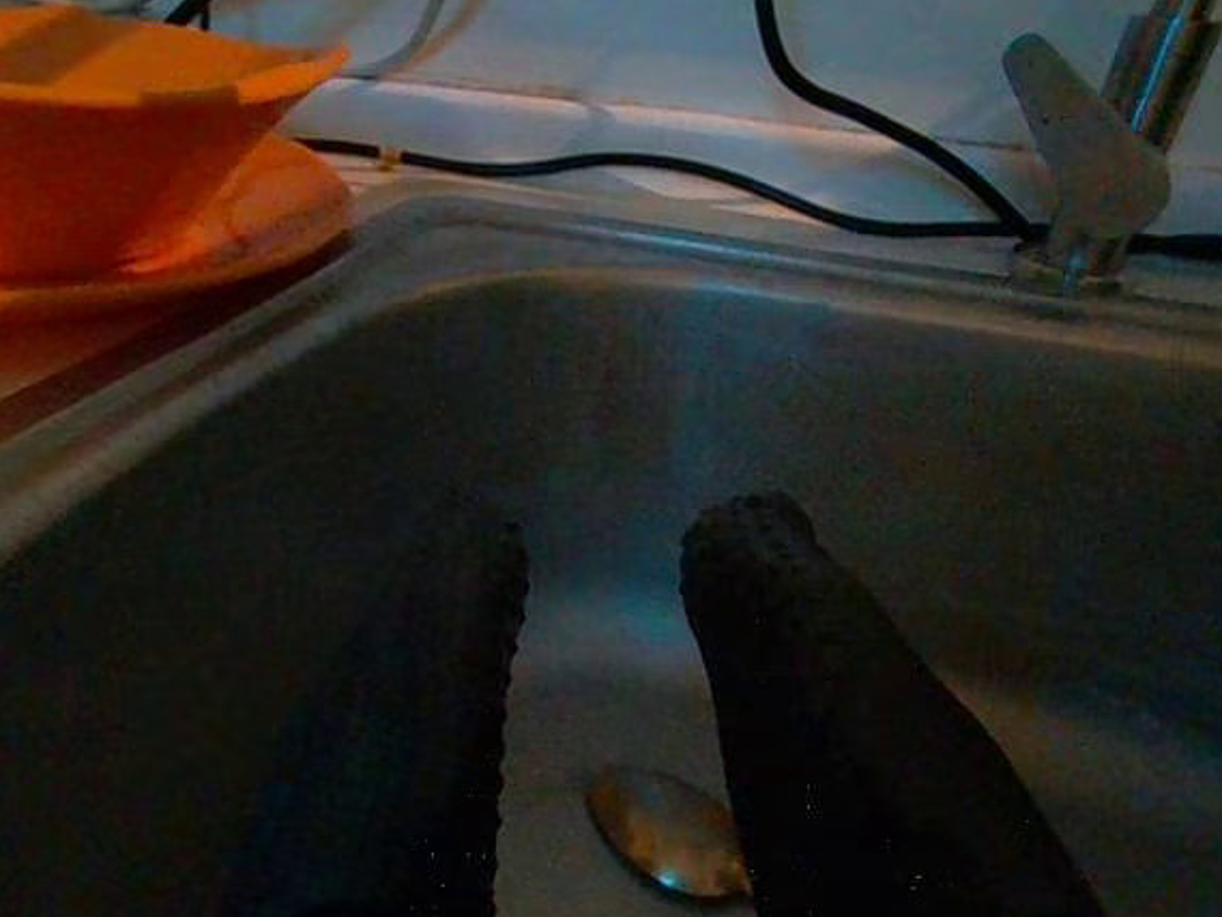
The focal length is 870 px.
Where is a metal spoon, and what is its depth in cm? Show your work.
Pixel: (668, 836)
Edge pixels: (646, 880), (694, 784)
Span in pixels = sqrt((694 - 646)**2 + (880 - 784)**2) = 107 px
Actual span ~ 3.9 cm
Distance from the camera = focal length * actual span / span in pixels = 870 * 3.9 / 107 = 31.7 cm
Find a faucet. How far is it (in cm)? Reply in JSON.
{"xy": [1089, 149], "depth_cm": 27.1}
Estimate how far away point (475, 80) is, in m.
0.414
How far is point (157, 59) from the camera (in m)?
0.336
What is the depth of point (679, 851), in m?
0.300
